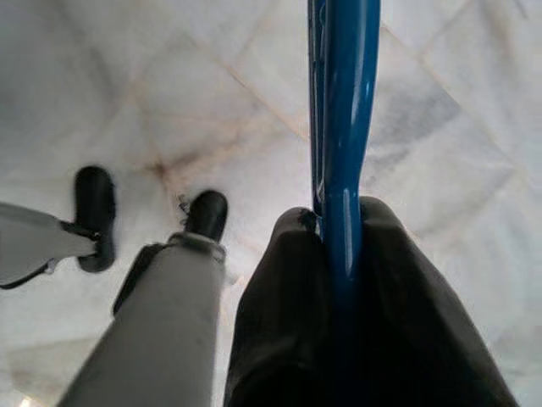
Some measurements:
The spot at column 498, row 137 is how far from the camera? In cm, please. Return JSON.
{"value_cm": 68.2}
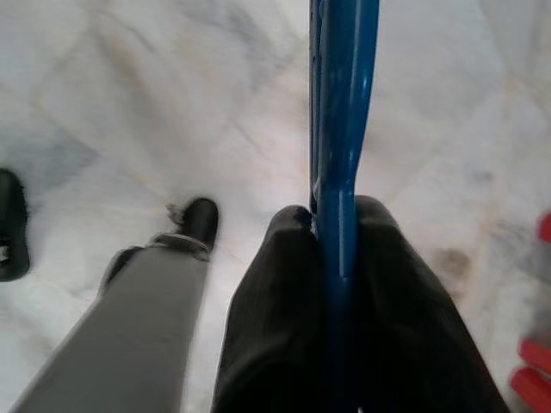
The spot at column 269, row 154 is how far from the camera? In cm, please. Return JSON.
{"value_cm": 64.5}
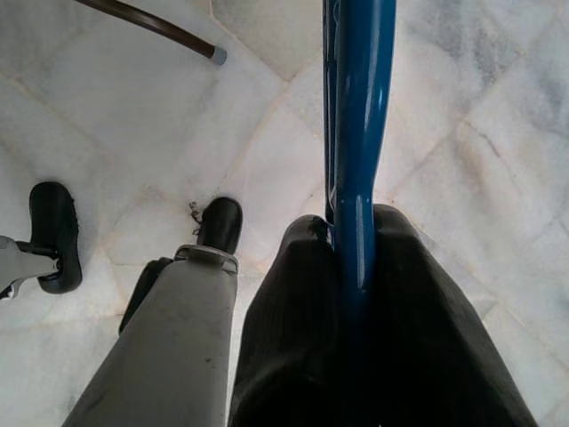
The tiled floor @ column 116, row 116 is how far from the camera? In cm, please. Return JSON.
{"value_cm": 61.1}
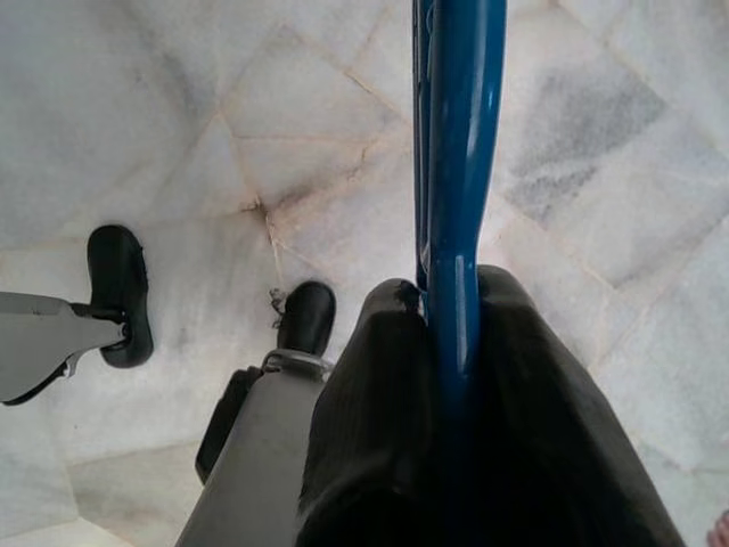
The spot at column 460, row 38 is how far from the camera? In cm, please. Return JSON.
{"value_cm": 6.1}
